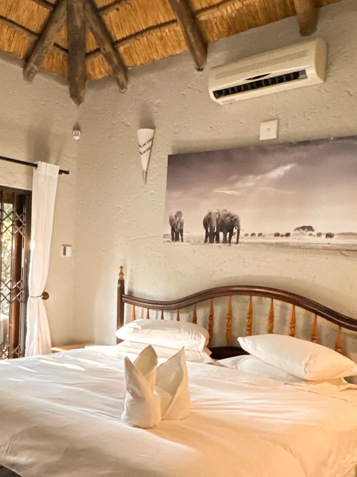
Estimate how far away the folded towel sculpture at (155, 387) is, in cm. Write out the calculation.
Endpoints: (150, 345), (150, 428)
Physical size: about 34.3 cm
Apparent size = 428 - 345 = 83 px
Focal length: about 440 px
Depth = focal length * physical size / apparent size = 440 * 34.3 / 83 = 181.8 cm
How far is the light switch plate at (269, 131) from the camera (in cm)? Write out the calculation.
Endpoints: (269, 120), (269, 139)
Physical size: about 13.5 cm
Apparent size = 139 - 120 = 19 px
Depth = focal length * physical size / apparent size = 440 * 13.5 / 19 = 312.6 cm
